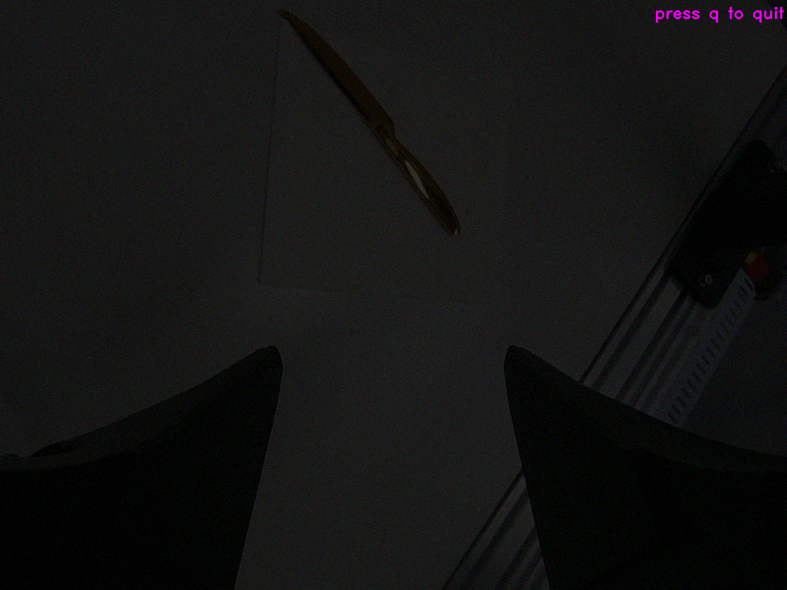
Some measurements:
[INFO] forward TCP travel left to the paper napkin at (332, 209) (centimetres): 21
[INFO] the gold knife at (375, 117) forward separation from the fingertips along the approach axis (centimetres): 27
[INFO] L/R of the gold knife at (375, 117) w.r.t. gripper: left
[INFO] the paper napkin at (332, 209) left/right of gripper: left
